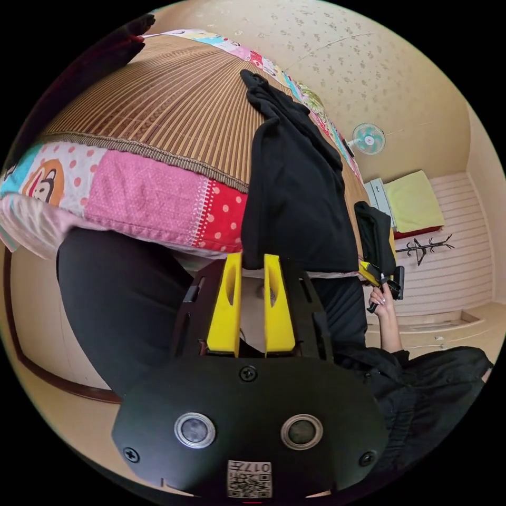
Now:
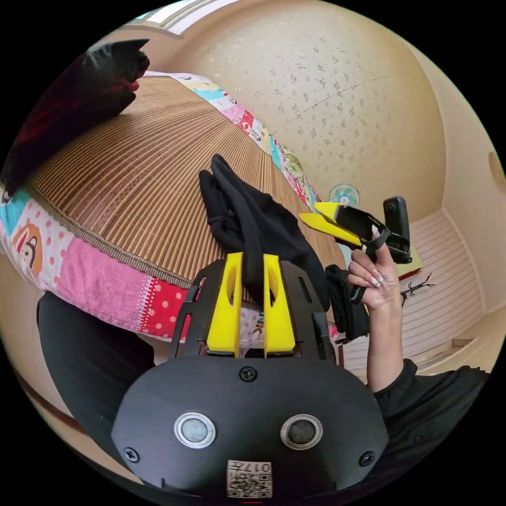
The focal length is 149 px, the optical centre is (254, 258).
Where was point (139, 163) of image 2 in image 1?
[169, 87]
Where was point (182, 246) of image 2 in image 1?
[234, 153]
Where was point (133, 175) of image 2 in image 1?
[166, 96]
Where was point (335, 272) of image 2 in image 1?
[364, 209]
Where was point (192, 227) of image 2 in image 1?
[239, 138]
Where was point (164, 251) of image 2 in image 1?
[217, 154]
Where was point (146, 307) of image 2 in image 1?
[204, 212]
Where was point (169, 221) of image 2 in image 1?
[216, 130]
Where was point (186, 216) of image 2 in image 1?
[231, 128]
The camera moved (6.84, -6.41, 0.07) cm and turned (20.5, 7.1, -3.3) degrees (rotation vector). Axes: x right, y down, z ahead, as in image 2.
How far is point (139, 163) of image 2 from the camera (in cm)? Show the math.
Same point in image 1: (169, 87)
Lens distortion: too large to triangulate
Depth by eye ≈ 19.8 cm
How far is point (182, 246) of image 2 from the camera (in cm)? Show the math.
Same point in image 1: (234, 153)
Lens distortion: too large to triangulate
Depth by eye ≈ 22.5 cm
